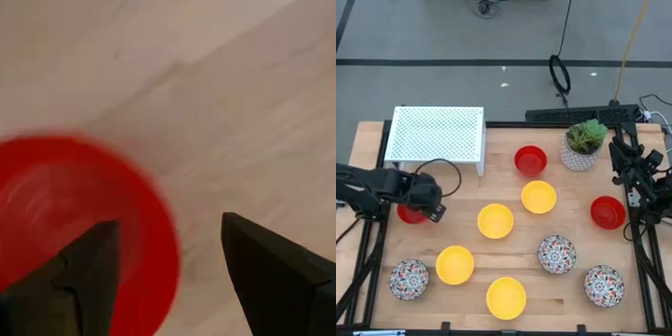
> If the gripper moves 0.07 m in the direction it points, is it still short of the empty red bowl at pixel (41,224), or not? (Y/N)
N
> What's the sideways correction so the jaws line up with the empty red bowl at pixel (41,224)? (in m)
left by 0.065 m
